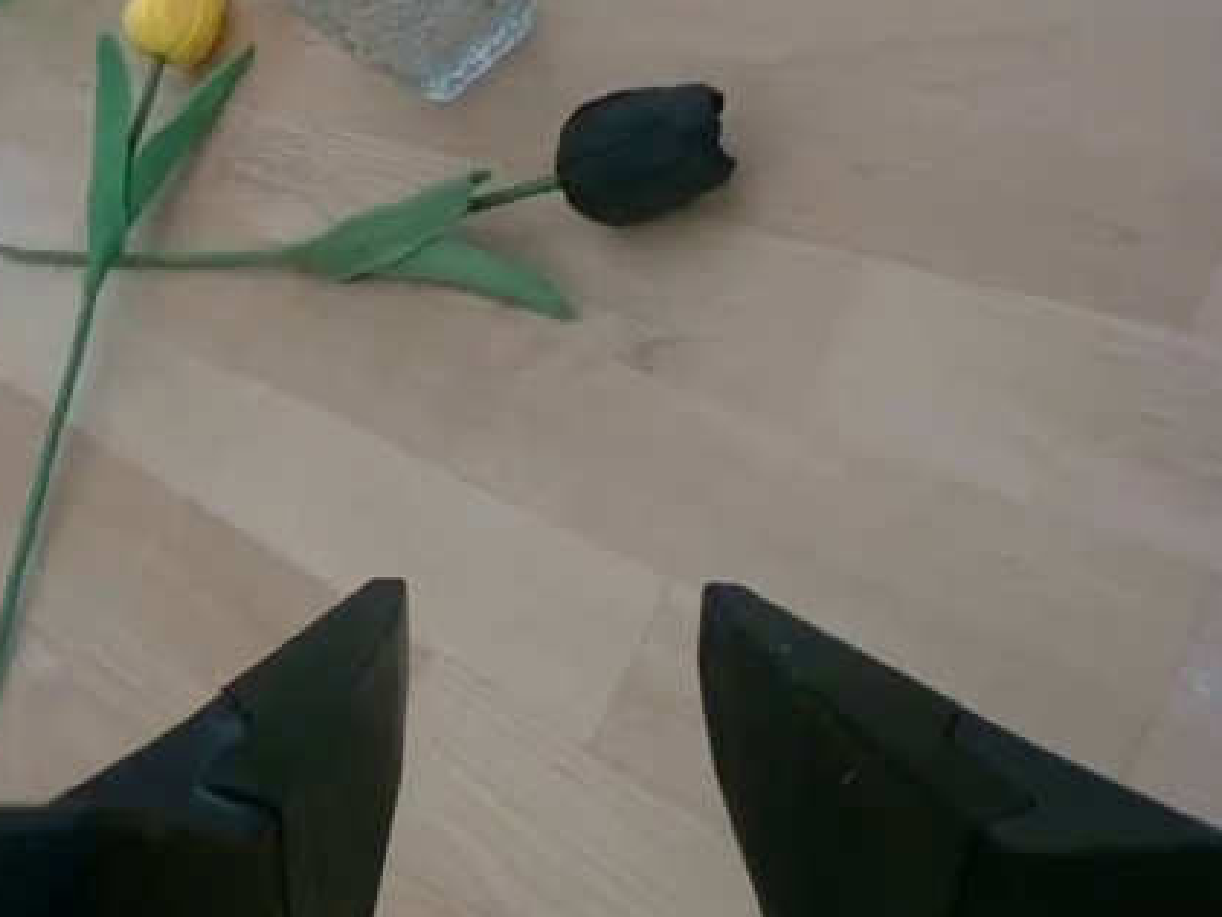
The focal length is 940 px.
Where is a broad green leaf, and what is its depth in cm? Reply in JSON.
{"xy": [181, 137], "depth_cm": 36.4}
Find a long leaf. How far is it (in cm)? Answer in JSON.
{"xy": [108, 65], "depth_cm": 36.5}
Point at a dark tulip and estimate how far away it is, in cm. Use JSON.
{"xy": [645, 158], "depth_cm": 24.1}
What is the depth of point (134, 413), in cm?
34.6
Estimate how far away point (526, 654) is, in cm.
24.5
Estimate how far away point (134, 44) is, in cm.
37.5
